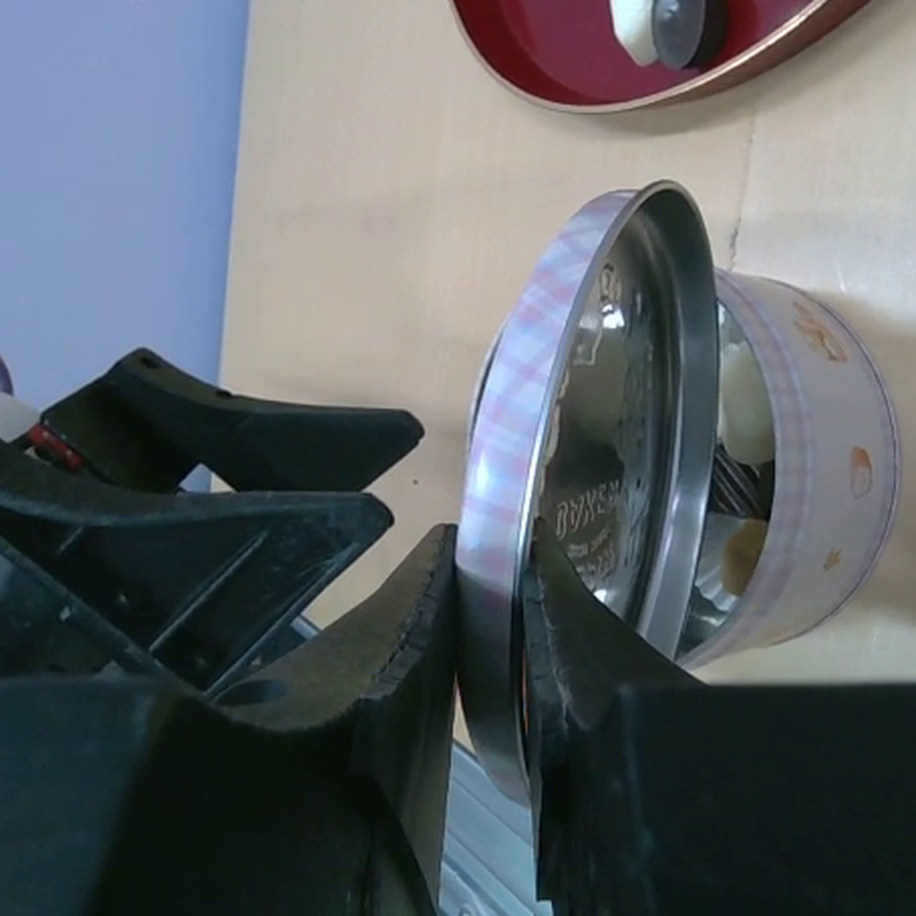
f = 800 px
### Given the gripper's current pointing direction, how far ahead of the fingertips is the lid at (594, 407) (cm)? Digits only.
4.5

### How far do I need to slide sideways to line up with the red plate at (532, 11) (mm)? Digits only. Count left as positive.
-12

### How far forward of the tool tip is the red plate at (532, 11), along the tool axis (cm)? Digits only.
30.1

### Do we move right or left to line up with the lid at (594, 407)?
right

